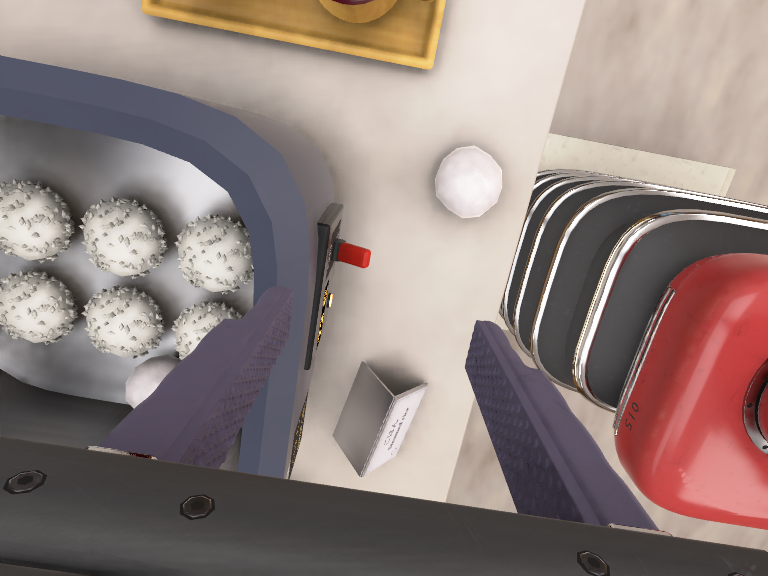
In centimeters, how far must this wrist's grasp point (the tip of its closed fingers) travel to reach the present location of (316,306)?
11.0

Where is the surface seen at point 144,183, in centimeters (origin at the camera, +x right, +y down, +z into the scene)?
(-20.8, -9.1, 40.2)

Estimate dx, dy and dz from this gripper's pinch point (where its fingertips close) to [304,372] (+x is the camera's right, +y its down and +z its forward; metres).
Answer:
(-0.056, 0.043, 0.127)

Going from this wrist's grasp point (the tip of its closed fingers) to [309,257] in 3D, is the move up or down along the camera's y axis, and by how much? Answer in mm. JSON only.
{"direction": "up", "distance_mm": 35}

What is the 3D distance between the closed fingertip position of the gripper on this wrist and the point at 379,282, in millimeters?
253

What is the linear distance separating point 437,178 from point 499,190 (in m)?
0.055

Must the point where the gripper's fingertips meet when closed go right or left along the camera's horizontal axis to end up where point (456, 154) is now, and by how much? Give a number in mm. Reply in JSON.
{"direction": "right", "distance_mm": 63}

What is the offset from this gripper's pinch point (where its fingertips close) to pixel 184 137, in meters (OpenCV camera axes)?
(-0.097, -0.093, 0.020)

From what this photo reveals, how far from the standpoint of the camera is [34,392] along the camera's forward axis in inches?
17.77

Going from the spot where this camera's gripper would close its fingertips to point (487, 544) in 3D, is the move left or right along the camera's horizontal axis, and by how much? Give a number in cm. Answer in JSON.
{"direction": "right", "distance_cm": 1.7}

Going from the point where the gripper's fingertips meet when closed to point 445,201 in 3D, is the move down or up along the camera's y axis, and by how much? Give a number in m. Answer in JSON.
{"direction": "up", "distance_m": 0.093}

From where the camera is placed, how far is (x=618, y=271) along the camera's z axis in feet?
2.101

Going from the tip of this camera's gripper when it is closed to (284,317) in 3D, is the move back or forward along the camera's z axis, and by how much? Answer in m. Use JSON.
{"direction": "back", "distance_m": 0.023}

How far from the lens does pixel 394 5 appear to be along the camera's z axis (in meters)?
0.375

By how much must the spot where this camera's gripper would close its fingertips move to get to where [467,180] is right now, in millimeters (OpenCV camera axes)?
(70, -107, 175)

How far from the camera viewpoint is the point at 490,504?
1606 millimetres

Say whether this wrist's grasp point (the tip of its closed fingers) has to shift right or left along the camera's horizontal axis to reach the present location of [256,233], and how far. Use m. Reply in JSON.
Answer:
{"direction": "left", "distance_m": 0.067}

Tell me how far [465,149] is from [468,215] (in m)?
0.056

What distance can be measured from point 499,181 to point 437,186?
0.173 feet

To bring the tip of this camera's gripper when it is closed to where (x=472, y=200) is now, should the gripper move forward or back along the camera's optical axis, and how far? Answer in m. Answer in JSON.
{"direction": "forward", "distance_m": 0.179}
